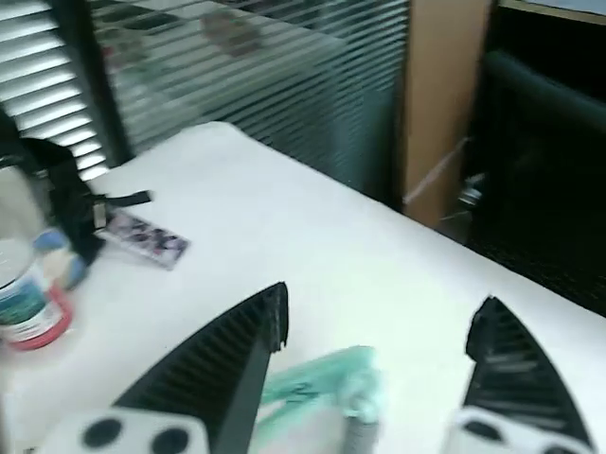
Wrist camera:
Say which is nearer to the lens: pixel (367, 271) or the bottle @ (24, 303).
The bottle @ (24, 303).
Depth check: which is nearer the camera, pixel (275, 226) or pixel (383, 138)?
Pixel (275, 226).
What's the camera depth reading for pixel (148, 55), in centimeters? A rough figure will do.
67 cm.
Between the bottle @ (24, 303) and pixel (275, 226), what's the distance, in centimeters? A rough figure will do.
29 cm.
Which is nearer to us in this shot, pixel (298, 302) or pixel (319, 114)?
Pixel (298, 302).
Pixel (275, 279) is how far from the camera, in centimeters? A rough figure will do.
51 cm.
